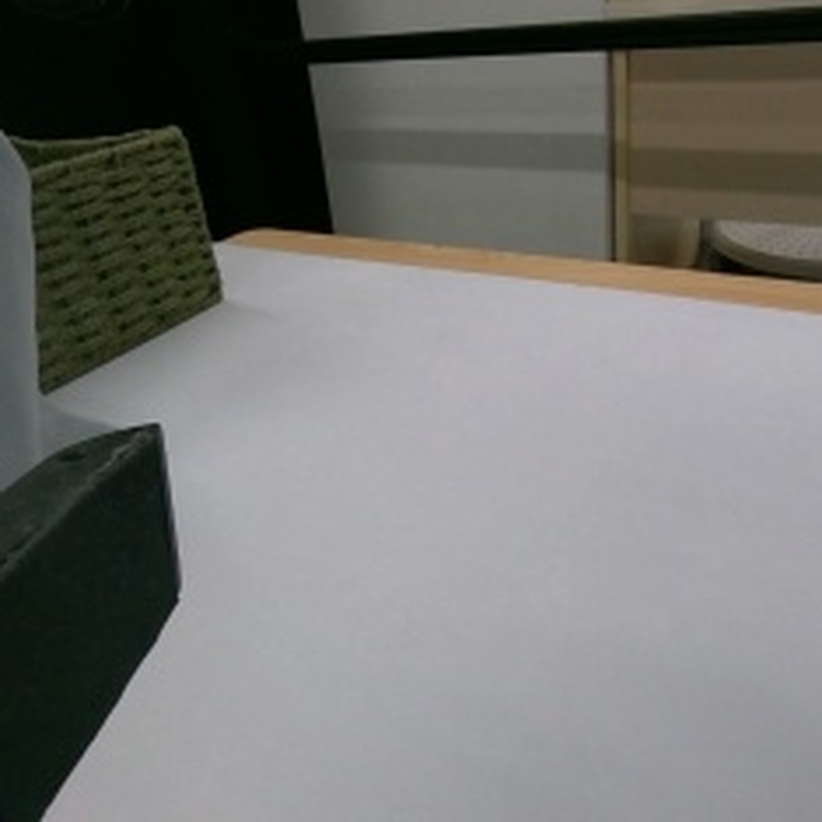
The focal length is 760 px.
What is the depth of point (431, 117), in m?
1.621
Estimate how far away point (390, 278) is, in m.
0.544
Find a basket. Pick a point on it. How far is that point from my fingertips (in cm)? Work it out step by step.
Where the fingertips would meet: pixel (523, 446), depth: about 11.2 cm
Basket: pixel (127, 271), depth: about 46.9 cm
Forward = object depth - fingertip depth = 46.9 - 11.2 = 35.7 cm
Right of the fingertips: about -21.7 cm
Down from the fingertips: about -8.7 cm
Straight-line distance = sqrt(forward^2 + right^2 + down^2) = sqrt(35.7^2 + (-21.7)^2 + (-8.7)^2) = 42.7 cm
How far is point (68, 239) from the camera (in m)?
0.433
